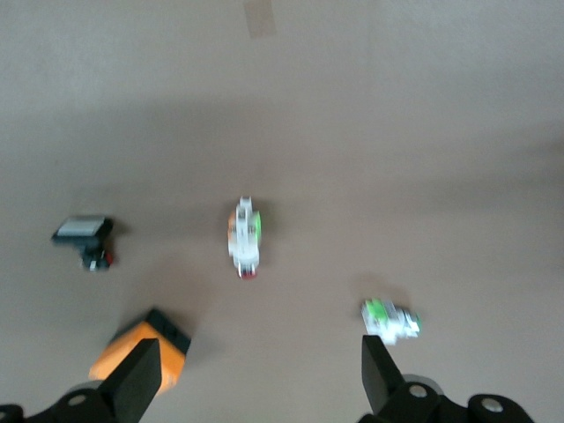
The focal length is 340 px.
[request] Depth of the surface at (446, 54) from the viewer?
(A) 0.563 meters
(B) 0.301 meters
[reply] (B)
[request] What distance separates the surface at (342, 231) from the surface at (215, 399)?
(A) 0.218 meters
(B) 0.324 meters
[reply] (B)
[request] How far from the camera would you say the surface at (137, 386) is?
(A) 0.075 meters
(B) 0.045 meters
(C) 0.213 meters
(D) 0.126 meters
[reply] (D)
